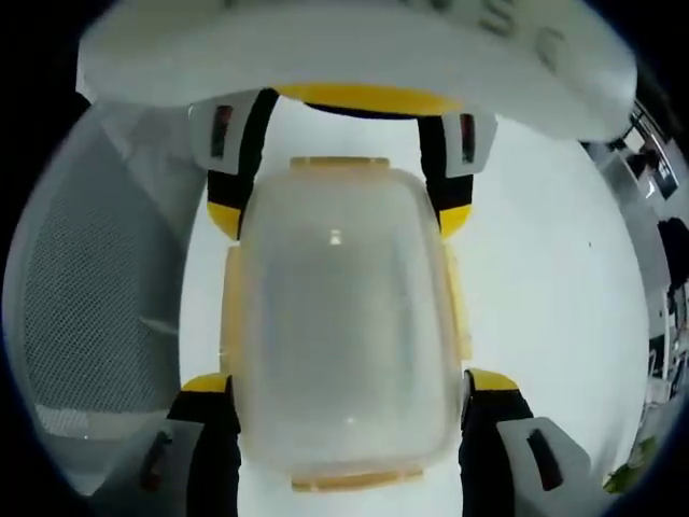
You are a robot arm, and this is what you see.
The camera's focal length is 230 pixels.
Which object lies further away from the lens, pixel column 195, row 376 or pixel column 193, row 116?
pixel column 195, row 376

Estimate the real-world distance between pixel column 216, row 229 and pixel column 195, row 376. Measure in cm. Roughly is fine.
14 centimetres

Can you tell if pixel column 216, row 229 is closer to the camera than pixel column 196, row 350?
nope

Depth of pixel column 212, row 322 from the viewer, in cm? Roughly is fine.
16 centimetres

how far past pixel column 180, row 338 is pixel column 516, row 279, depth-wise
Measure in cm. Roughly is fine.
4 centimetres

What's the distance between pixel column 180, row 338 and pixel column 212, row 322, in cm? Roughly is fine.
4 centimetres

